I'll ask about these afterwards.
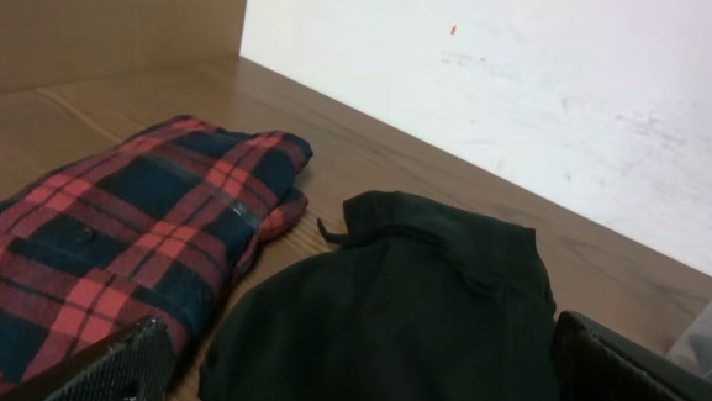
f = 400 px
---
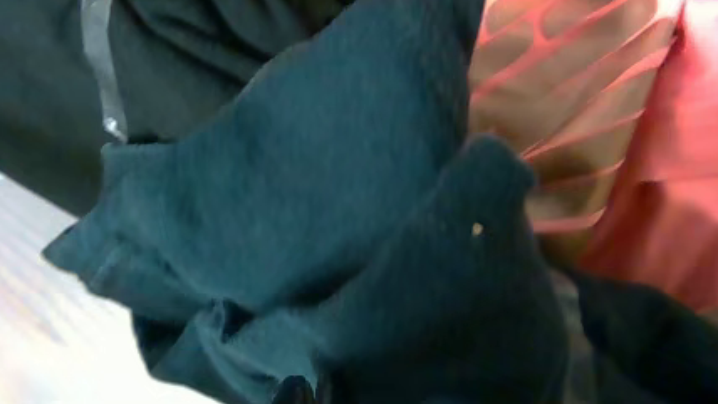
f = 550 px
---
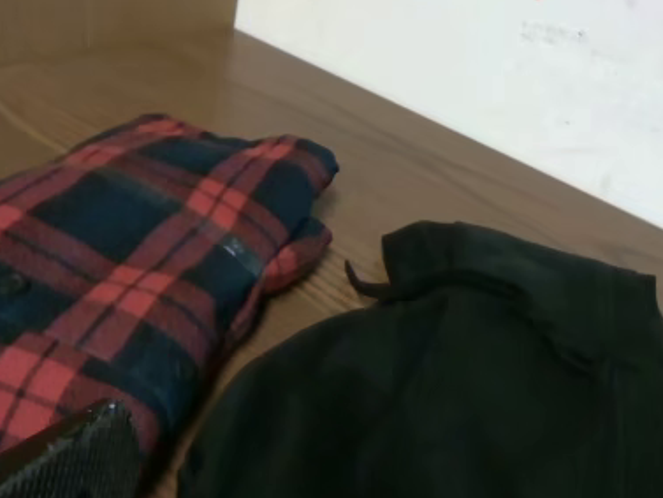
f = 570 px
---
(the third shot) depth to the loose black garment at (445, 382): 10 in.
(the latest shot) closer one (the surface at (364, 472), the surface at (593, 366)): The surface at (364, 472).
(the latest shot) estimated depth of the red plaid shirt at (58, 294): 10 in.
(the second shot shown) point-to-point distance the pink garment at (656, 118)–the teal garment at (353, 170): 4 in.
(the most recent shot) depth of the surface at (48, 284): 10 in.
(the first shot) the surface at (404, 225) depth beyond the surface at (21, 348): 5 in.
